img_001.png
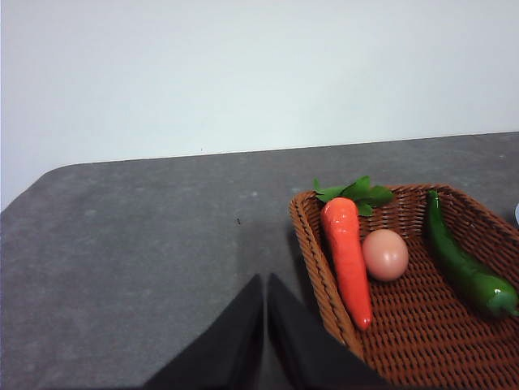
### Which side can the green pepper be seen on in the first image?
right

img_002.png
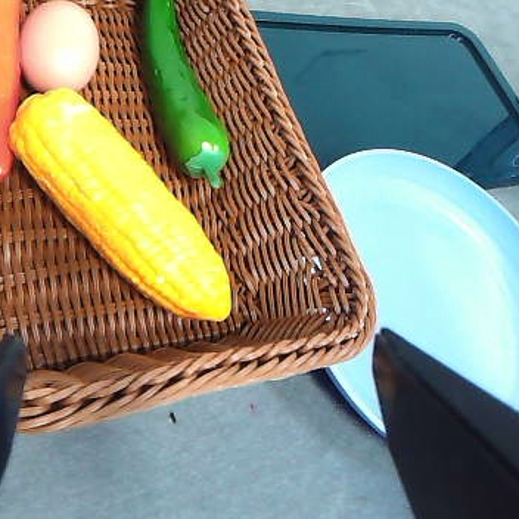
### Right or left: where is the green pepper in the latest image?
left

